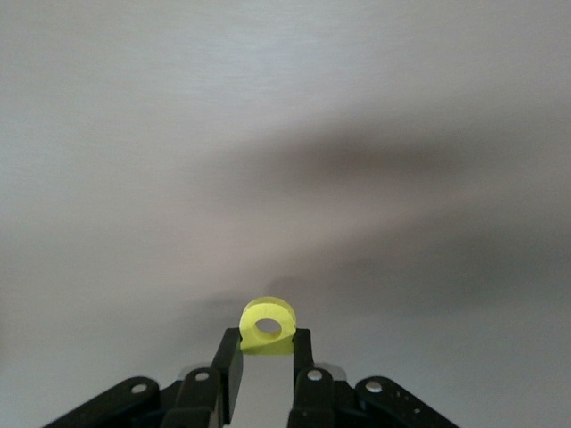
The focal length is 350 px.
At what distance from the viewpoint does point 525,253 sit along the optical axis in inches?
6.71

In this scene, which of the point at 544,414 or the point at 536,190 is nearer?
the point at 536,190

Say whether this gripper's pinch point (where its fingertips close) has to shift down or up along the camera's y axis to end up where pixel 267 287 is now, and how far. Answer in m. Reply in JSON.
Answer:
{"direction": "up", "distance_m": 0.024}

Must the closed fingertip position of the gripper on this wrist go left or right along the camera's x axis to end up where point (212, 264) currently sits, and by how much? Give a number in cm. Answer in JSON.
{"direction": "left", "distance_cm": 3.1}

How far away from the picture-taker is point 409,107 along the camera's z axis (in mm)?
155

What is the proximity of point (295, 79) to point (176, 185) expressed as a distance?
0.079 meters

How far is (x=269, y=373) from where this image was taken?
21.0 cm

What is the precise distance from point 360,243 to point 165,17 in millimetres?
141

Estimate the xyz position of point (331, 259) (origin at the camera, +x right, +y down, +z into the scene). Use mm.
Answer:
(23, 22, 182)

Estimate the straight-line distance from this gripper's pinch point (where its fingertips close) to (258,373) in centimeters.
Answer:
5.8

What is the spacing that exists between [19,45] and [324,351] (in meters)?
0.222

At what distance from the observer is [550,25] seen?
0.140 metres

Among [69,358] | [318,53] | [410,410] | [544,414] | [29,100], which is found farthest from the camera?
[69,358]

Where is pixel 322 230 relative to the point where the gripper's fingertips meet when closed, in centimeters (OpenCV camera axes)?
(2.8, -5.6, 1.3)

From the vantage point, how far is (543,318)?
0.592 feet

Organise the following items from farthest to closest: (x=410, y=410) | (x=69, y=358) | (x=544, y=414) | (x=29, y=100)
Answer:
(x=69, y=358), (x=544, y=414), (x=29, y=100), (x=410, y=410)

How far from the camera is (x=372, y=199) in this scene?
170 mm

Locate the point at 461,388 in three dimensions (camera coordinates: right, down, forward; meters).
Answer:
(0.101, 0.099, 0.200)

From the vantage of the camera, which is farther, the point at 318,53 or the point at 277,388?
the point at 277,388

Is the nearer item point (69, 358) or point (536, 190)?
point (536, 190)

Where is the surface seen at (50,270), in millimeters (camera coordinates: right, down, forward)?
(-141, 31, 203)

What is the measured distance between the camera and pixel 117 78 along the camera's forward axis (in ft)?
0.539

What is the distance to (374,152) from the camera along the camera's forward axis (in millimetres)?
163

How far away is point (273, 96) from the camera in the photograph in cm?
15.9

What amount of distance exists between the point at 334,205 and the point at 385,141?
3.9cm

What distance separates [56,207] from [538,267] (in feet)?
0.840

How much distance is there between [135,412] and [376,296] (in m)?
0.127
